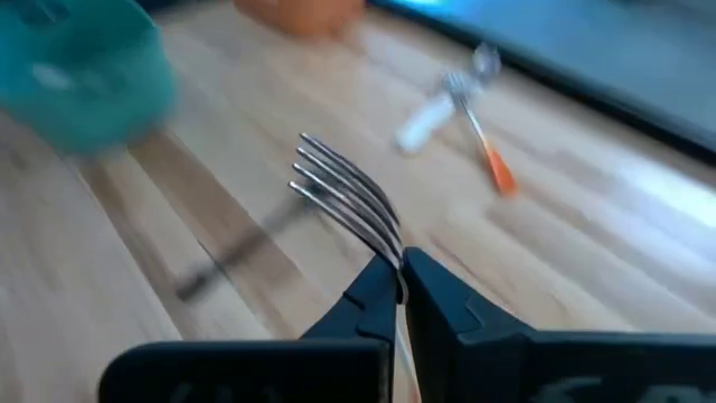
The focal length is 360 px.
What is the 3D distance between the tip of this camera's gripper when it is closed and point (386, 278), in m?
0.028

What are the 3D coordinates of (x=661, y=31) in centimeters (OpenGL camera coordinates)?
(37.2, 21.3, -45.1)

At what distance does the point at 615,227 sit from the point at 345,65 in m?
0.320

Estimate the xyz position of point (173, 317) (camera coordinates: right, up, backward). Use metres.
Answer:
(-0.134, -0.081, -0.252)

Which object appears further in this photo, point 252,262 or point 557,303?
point 252,262

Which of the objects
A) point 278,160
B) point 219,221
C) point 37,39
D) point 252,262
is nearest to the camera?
point 252,262

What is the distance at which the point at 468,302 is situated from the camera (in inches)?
2.75

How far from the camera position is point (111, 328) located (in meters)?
0.249

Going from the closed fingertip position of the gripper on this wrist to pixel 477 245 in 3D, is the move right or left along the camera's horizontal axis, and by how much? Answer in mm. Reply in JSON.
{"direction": "right", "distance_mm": 76}

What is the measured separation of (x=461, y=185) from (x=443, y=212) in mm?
34

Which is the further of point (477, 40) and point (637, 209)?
point (477, 40)

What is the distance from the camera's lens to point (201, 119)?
377mm

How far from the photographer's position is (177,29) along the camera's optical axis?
1.611 ft

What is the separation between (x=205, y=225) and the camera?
0.977ft

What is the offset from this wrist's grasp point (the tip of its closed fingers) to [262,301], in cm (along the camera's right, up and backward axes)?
(-8.4, -5.3, -14.9)

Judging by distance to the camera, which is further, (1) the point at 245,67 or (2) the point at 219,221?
(1) the point at 245,67

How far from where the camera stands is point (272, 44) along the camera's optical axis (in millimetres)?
460

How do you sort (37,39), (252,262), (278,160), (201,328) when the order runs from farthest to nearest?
(37,39) > (278,160) > (252,262) > (201,328)

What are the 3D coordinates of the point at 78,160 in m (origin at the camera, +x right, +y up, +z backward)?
(-0.276, 0.039, -0.346)

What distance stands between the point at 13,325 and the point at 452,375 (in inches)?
12.92

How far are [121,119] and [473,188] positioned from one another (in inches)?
12.96

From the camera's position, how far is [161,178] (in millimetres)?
330

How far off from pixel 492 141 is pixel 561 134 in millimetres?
67

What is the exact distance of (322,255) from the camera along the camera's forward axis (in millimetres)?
279

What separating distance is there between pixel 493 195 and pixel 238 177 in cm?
22.5

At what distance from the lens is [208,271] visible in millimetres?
273

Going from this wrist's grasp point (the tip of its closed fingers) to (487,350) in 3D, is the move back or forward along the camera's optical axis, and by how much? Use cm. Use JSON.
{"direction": "back", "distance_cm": 5.9}
